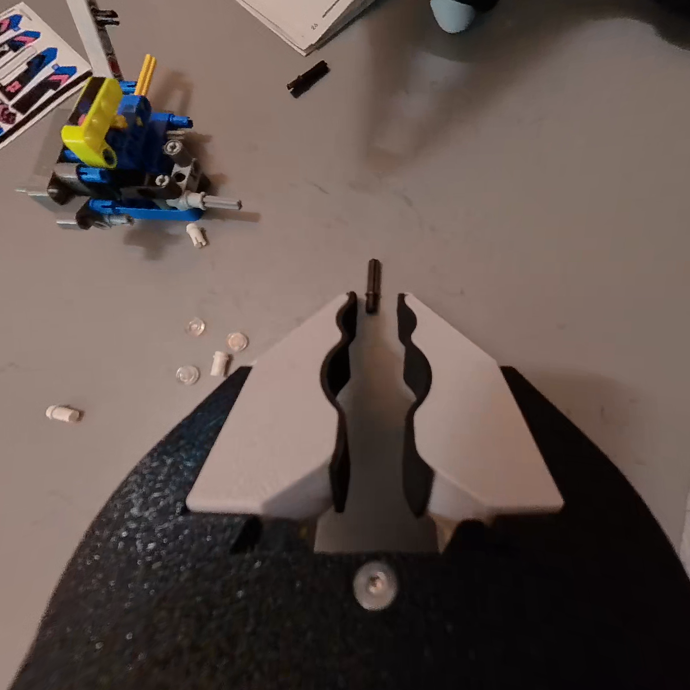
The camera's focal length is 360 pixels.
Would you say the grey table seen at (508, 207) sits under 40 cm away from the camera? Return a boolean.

true

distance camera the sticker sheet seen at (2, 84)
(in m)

0.21 m

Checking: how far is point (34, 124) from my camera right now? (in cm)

20 cm

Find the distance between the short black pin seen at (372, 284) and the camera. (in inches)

6 in

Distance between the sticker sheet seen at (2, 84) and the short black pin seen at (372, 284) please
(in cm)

23 cm

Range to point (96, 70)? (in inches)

7 in

